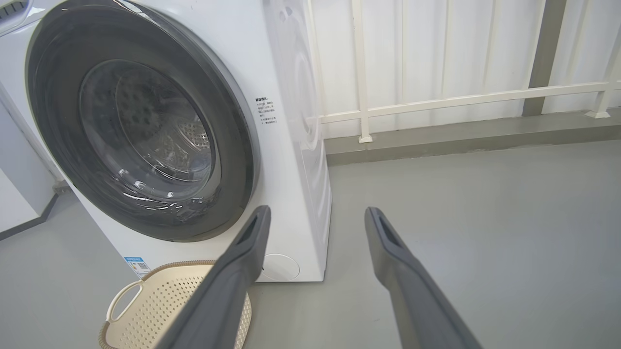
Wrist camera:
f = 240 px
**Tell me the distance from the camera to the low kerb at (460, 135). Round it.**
109 cm

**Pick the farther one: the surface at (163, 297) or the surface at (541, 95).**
the surface at (541, 95)

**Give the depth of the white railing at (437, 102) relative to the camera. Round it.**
110 cm

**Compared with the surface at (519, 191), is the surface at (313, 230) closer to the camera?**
yes

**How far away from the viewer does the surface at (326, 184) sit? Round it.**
76 cm

